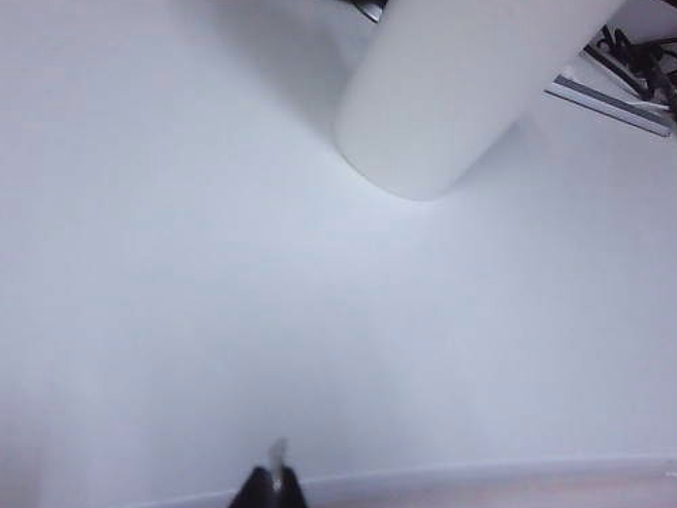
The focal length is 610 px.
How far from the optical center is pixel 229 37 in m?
0.311

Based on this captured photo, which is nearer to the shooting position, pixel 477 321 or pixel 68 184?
pixel 68 184

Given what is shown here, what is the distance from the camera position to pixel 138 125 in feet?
0.775

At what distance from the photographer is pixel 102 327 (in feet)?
0.572

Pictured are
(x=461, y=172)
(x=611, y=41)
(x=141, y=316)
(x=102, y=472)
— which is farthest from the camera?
(x=611, y=41)

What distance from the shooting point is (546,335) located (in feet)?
0.897

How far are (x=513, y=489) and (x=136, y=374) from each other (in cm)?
13.4

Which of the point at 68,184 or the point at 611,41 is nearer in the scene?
the point at 68,184

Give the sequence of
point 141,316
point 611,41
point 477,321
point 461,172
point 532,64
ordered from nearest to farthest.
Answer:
point 141,316 < point 532,64 < point 477,321 < point 461,172 < point 611,41

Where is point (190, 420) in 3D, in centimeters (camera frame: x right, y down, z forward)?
(-4.0, 4.5, 16.9)

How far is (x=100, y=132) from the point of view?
0.224m

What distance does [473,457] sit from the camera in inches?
8.21

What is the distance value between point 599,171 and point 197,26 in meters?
0.286

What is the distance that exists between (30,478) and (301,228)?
0.427 ft

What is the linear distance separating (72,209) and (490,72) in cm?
16.0

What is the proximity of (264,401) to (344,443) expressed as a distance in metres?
0.028

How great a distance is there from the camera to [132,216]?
8.08 inches

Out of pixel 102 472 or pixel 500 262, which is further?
pixel 500 262

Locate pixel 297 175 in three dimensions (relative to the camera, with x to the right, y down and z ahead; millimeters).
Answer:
(-18, -34, 263)

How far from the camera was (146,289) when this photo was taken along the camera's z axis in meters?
0.190

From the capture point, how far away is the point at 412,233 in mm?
275

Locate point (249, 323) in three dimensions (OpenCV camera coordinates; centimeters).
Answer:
(-2.9, 2.2, 20.0)

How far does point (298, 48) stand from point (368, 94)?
9.0cm
